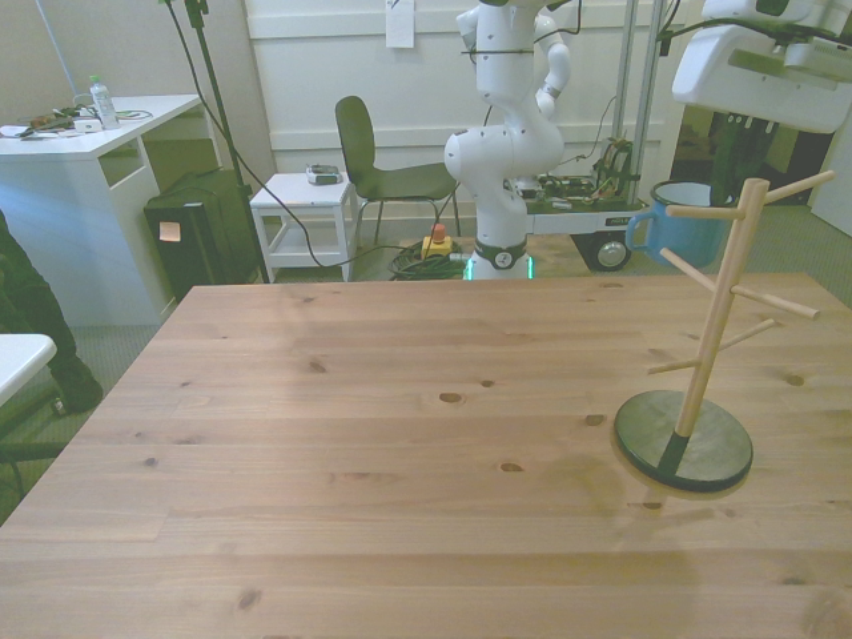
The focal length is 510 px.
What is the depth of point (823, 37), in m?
0.495
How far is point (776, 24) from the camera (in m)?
0.485
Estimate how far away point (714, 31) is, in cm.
49.8
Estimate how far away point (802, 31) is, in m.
0.490
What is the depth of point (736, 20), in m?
0.490
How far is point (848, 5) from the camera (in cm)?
47.9
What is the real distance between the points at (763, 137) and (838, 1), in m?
0.126
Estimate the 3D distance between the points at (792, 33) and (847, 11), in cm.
4.4
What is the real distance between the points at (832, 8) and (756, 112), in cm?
9.8
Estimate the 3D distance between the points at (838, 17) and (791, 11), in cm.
4.6
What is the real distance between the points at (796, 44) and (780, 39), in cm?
1.7
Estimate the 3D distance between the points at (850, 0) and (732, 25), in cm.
10.7
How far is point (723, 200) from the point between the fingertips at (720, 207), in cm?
1.7
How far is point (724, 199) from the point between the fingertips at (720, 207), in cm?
1.7
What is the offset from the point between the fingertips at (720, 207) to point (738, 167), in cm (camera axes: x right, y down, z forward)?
0.2, -3.7, -2.9
